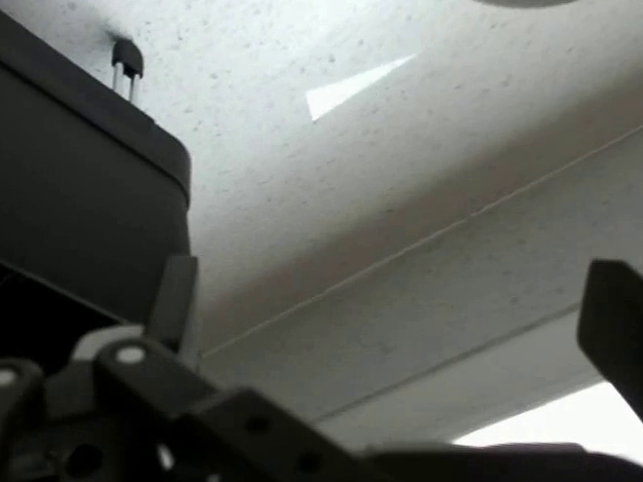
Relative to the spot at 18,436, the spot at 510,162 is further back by 17.0 inches.
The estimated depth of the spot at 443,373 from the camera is 20.4 inches.
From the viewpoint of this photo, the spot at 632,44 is 18.3 inches away.
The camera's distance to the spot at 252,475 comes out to 3.3 inches.
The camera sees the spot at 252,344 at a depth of 24.7 inches.
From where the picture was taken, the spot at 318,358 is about 22.9 inches away.
